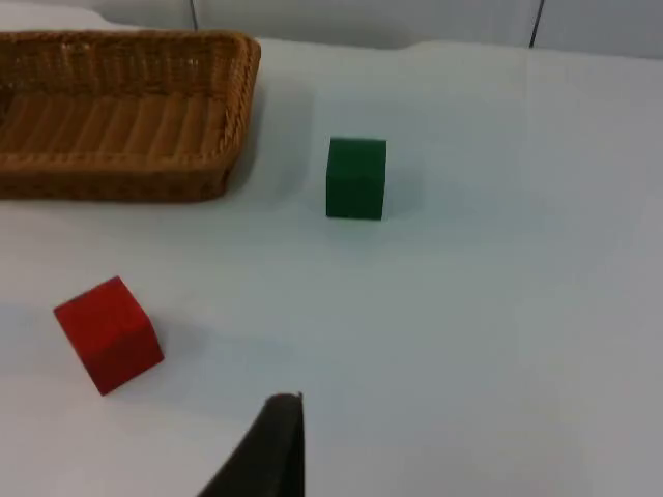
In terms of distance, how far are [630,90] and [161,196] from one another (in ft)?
1.593

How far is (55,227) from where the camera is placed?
544 millimetres

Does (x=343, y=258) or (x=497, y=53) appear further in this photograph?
(x=497, y=53)

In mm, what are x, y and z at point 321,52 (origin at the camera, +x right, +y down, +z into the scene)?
(-10, -243, 718)

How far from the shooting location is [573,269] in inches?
19.84

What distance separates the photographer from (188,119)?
24.37 inches

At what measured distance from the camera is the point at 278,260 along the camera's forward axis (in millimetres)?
515

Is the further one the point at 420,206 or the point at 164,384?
the point at 420,206

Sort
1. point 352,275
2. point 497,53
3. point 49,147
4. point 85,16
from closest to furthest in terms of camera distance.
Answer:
point 352,275, point 49,147, point 497,53, point 85,16

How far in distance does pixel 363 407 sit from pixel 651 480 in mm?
183

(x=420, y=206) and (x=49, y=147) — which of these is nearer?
(x=420, y=206)

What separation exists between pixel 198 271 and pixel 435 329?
0.194 metres

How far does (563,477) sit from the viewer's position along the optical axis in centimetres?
39.5

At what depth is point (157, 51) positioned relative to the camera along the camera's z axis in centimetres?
62.3

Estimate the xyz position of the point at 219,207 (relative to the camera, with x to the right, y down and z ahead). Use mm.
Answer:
(-98, -52, 557)

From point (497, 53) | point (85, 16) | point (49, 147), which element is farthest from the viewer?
point (85, 16)

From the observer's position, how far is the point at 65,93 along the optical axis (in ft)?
2.132

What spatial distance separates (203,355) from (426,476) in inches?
6.95

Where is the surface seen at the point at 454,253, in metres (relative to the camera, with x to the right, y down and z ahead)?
(0.102, -0.011, 0.517)

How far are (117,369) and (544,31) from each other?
0.569 metres

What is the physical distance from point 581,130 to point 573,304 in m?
0.219

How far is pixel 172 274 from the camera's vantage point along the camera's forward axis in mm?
507

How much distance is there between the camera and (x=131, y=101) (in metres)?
0.641
